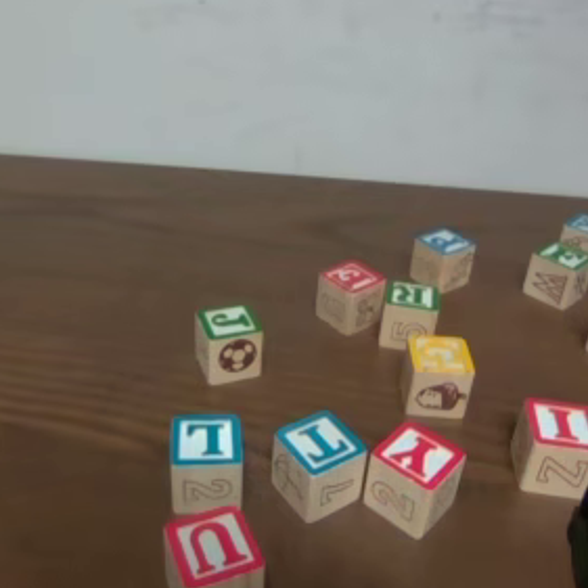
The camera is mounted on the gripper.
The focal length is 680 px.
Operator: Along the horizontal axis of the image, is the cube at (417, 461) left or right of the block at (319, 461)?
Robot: right
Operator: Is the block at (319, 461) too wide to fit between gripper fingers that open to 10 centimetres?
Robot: No
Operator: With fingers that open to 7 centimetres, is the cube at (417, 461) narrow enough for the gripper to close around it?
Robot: Yes
